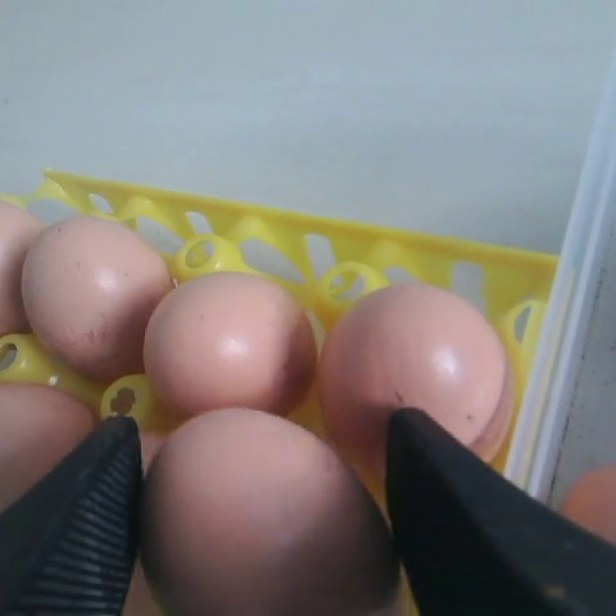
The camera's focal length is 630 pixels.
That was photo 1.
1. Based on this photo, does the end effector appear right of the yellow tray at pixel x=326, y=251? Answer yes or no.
No.
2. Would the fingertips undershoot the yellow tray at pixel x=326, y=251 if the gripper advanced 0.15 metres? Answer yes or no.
No.
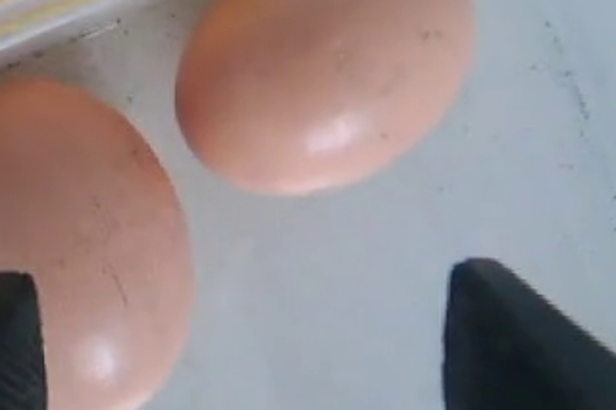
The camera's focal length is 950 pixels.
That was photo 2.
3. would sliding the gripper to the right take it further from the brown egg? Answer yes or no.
Yes.
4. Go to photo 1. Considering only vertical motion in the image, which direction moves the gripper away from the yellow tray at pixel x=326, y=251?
down
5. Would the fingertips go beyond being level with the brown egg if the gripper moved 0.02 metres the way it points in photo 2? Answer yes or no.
No.
